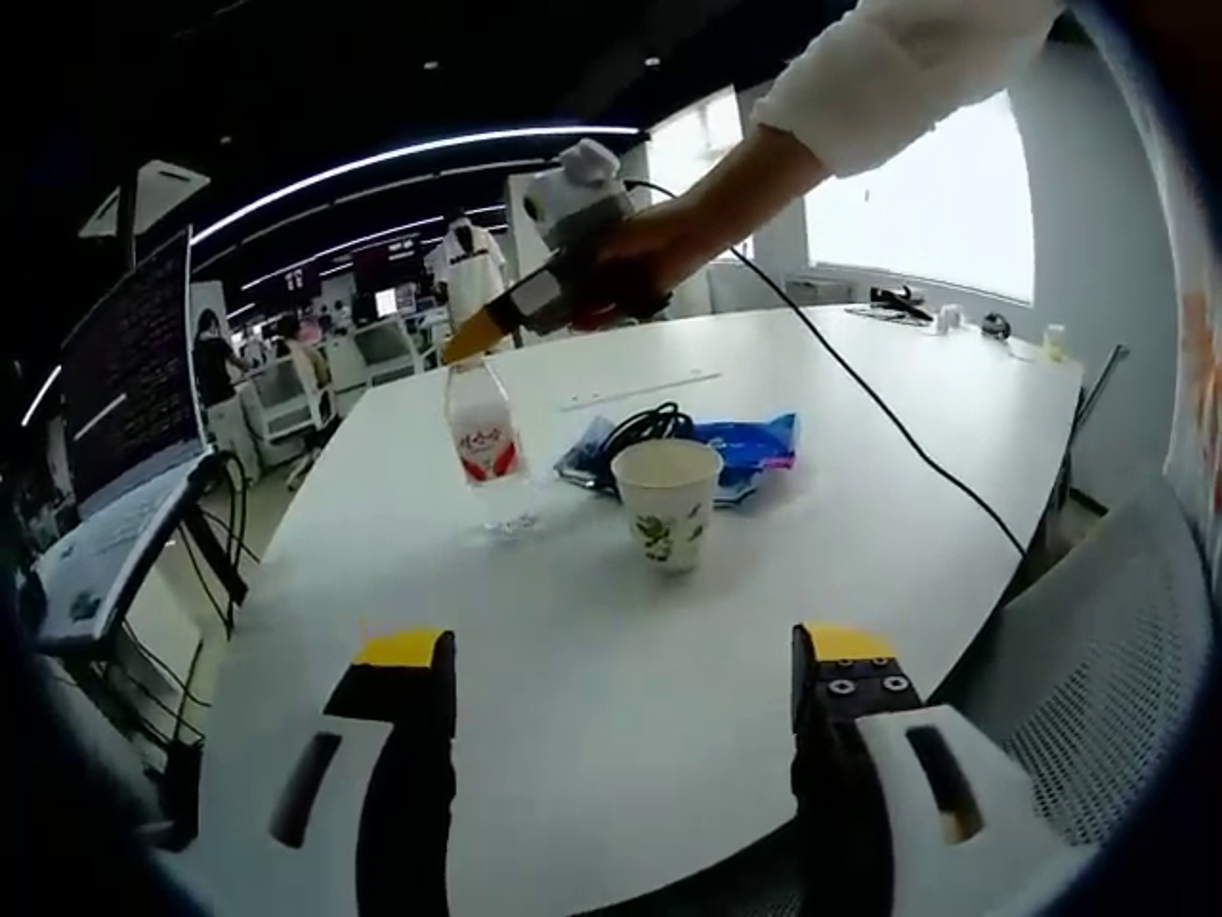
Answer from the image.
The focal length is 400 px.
Q1. To touch the bottle at pixel (482, 428), would the camera have to travel farther than the thin white strip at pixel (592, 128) is from it?
A1. no

Q2. Would it be a mistake to say the thin white strip is farther from the camera than the paper cup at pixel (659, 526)?
A2. no

Q3. If you index the photo as a matrix with rows counted from the top, does the thin white strip sit in a later row than the bottle at pixel (482, 428)?
A3. no

